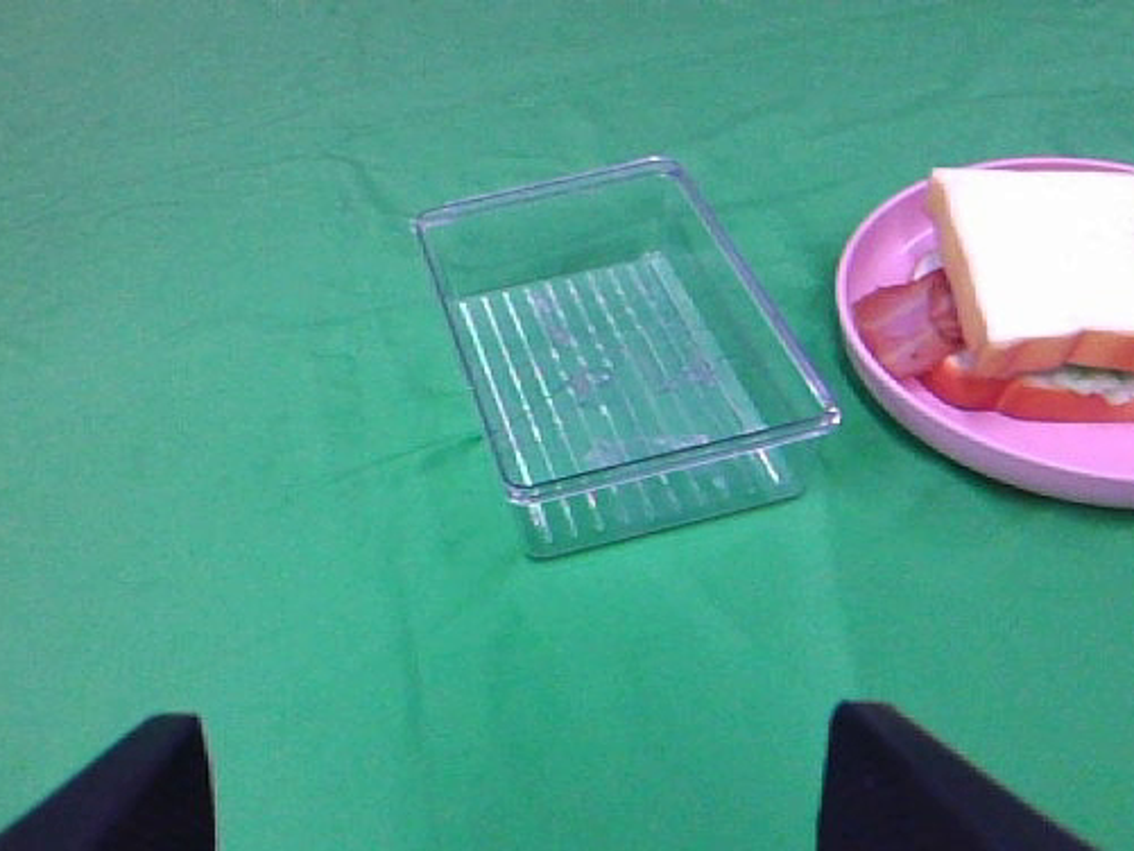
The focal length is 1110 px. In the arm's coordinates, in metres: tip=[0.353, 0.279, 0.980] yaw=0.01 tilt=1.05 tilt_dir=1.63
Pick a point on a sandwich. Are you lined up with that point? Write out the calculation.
Sandwich: at (1087, 270)
Going straight down, the gripper lands: below the image
Error right in the image ≈ 0.224 m
Error up in the image ≈ 0.312 m
Image right, in the arm's axes = (cos(yaw), sin(yaw)) = (cos(0.01), sin(0.01)) = (1.000, 0.010)
Image up, in the arm's axes = (-sin(yaw), cos(yaw)) = (-0.010, 1.000)
Move = error right × image right + error up × image up = 0.224 × (1.000, 0.010) + 0.312 × (-0.010, 1.000) = (0.221, 0.314) m
New position = tip + move = (0.353, 0.279) + (0.221, 0.314) = (0.574, 0.593) m
Distance to move = √(0.221² + 0.314²) = 0.384 m
Lined up (within 0.02 m)? 0.384 ≥ 0.02, so no
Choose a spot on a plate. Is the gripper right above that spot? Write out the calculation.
Plate: at (1060, 453)
Going straight down, the gripper lands: below the image
Error right in the image ≈ 0.211 m
Error up in the image ≈ 0.252 m
Image right, in the arm's axes = (cos(yaw), sin(yaw)) = (cos(0.01), sin(0.01)) = (1.000, 0.010)
Image up, in the arm's axes = (-sin(yaw), cos(yaw)) = (-0.010, 1.000)
Move = error right × image right + error up × image up = 0.211 × (1.000, 0.010) + 0.252 × (-0.010, 1.000) = (0.208, 0.254) m
New position = tip + move = (0.353, 0.279) + (0.208, 0.254) = (0.561, 0.533) m
Distance to move = √(0.208² + 0.254²) = 0.328 m
Lined up (within 0.02 m)? 0.328 ≥ 0.02, so no
